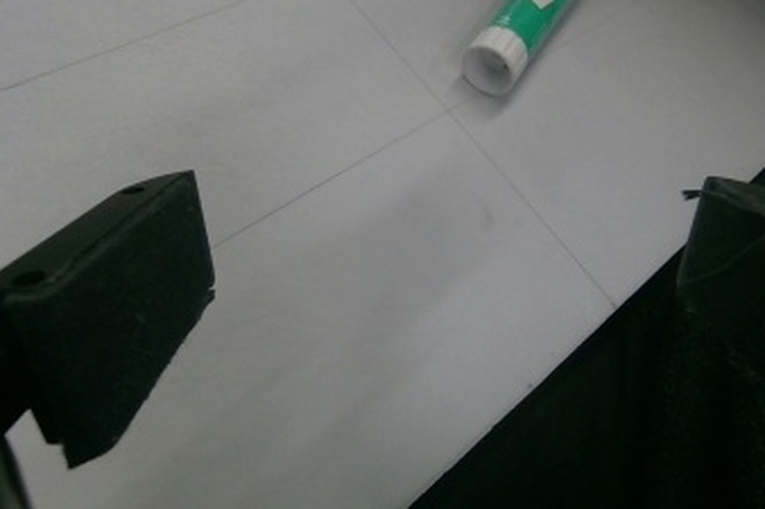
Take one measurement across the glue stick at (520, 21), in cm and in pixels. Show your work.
Real size ≈ 2.3 cm
Edge pixels: (502, 7), (544, 41)
Size in pixels = √((544 − 502)² + (41 − 7)²) = 54 px
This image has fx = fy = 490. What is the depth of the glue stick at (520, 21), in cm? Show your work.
Distance = focal length × real size / size in pixels = 490 × 2.3 / 54 = 20.9 cm
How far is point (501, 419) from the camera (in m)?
0.169
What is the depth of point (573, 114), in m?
0.227
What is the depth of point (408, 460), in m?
0.157
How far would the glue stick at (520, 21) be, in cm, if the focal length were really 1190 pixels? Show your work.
Distance = focal length × real size / size in pixels = 1190 × 2.3 / 54 = 50.7 cm
